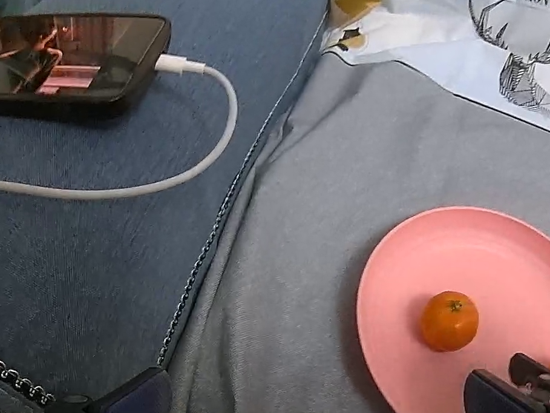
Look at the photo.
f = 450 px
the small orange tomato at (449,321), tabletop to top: 1.3 inches.
